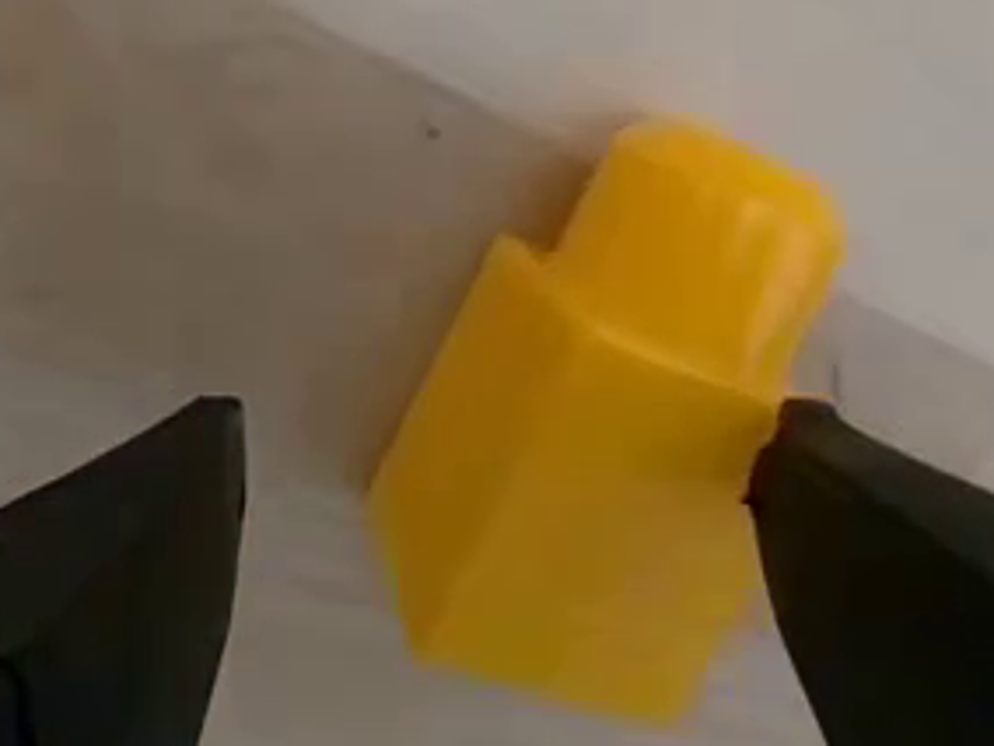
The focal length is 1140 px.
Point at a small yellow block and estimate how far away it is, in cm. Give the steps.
Location: (610, 422)
Endpoints: (519, 687), (694, 125)
Span in the image = √((694 - 519)² + (687 - 125)²) = 589 px
True span ≈ 6.2 cm
Depth = focal length · true span / span in the image = 1140 · 6.2 / 589 = 12.0 cm
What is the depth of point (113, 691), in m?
0.069
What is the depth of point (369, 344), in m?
0.139
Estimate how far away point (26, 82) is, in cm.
12.1
